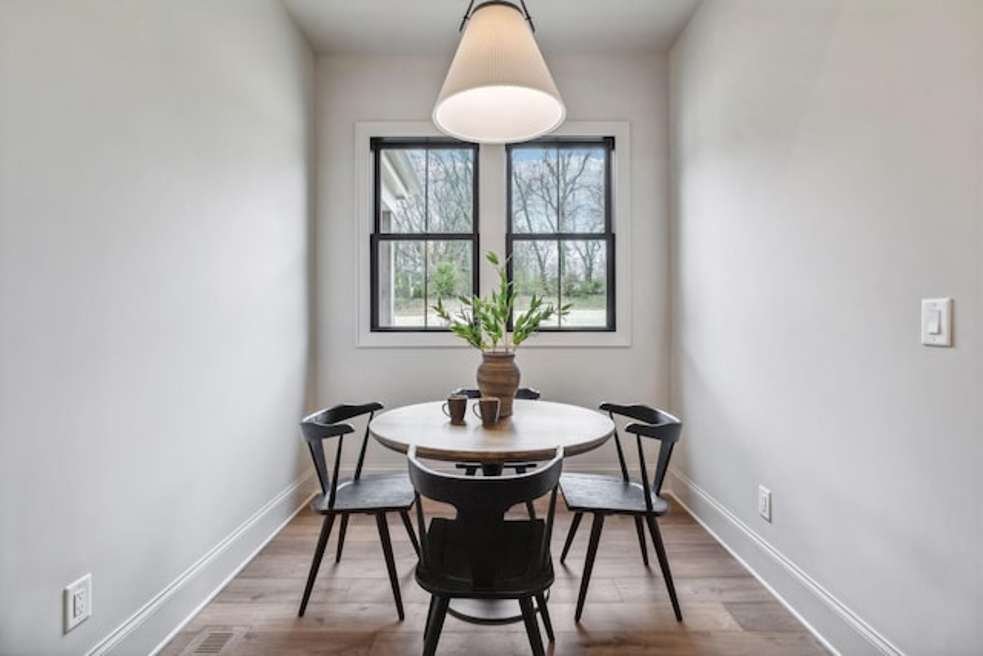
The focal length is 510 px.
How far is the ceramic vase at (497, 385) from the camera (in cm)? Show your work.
Opposite edges: (503, 351), (501, 419)
Real size ≈ 27.5 cm
Size in pixels = √((503 − 501)² + (419 − 351)²) = 68 px
Depth = focal length × real size / size in pixels = 510 × 27.5 / 68 = 206.2 cm
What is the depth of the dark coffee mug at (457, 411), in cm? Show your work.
Opposite edges: (455, 393), (455, 426)
Real size ≈ 12.6 cm
Size in pixels = 426 − 393 = 33 px
Depth = focal length × real size / size in pixels = 510 × 12.6 / 33 = 194.7 cm
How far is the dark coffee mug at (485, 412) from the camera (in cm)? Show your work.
Opposite edges: (487, 397), (487, 428)
Real size ≈ 11.7 cm
Size in pixels = 428 − 397 = 31 px
Depth = focal length × real size / size in pixels = 510 × 11.7 / 31 = 192.5 cm
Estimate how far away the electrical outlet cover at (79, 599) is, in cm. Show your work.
Opposite edges: (90, 573), (66, 633)
Real size ≈ 17.8 cm
Size in pixels = √((90 − 66)² + (633 − 573)²) = 65 px
Depth = focal length × real size / size in pixels = 510 × 17.8 / 65 = 139.7 cm
